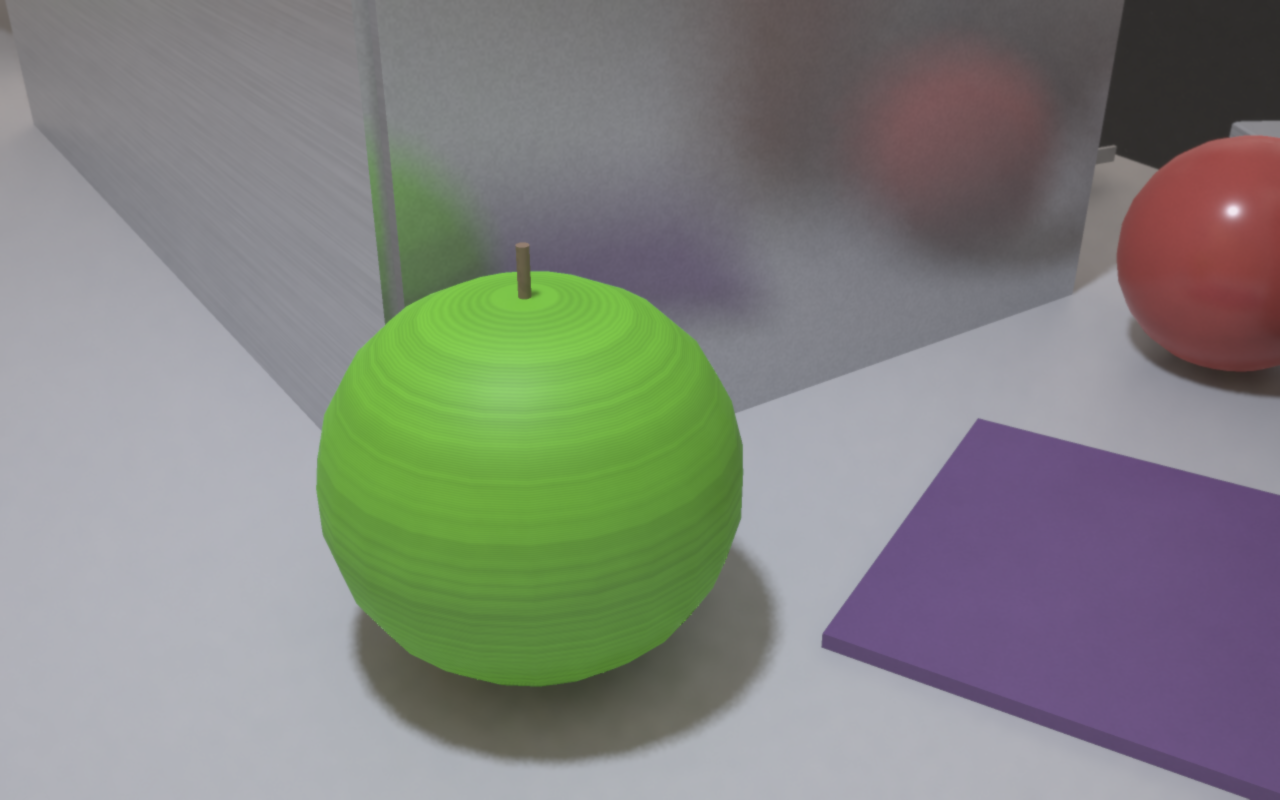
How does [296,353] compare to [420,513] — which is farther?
[296,353]

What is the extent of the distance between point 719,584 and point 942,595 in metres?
0.049

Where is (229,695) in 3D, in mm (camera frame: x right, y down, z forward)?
(-82, 59, 256)

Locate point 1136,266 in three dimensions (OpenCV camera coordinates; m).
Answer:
(0.140, -0.038, 0.363)

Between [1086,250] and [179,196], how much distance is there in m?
0.309

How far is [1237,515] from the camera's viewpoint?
0.306m

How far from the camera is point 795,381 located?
1.200 ft

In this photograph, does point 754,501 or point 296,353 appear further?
point 296,353

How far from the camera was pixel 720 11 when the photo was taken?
299 mm

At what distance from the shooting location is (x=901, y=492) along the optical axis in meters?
0.322

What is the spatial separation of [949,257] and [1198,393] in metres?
0.080

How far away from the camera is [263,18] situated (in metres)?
0.297

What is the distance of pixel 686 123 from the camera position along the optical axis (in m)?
0.307

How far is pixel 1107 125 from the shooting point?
3167mm

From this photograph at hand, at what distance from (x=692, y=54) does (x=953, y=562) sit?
0.429 feet

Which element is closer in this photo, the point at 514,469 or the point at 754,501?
the point at 514,469

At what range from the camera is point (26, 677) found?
26.1 cm
